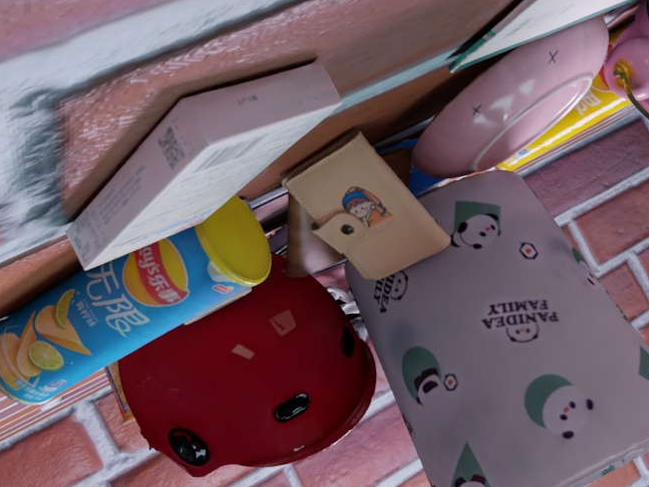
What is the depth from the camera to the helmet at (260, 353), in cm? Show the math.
Opposite edges: (151, 447), (346, 315)
Physical size across the view ~ 20.7 cm
Apparent size = sqrt((346 - 151)**2 + (447 - 315)**2) = 235 px
Focal length ~ 910 px
Distance = focal length * physical size / apparent size = 910 * 20.7 / 235 = 80.2 cm
